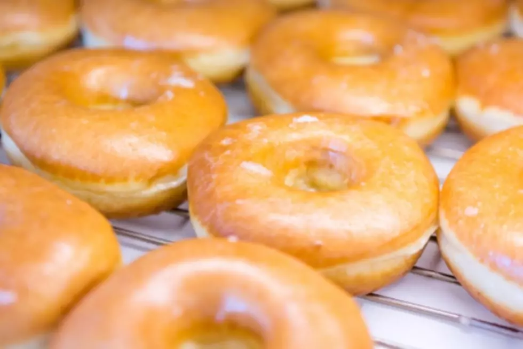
What is the true length of the white sugar flake at (256, 168), not its size in pixels, in mm? Tell me briefly.
=> About 12 mm.
Planning a pinch grasp on the doughnut at (319, 194): how wide is it, in mm? Tell me briefly.
=> I'd estimate 93 mm.
Tell me the distance from the viewpoint to the white sugar flake at (256, 168). Report lengths in mm. Tell me briefly.
=> Maybe 332 mm.
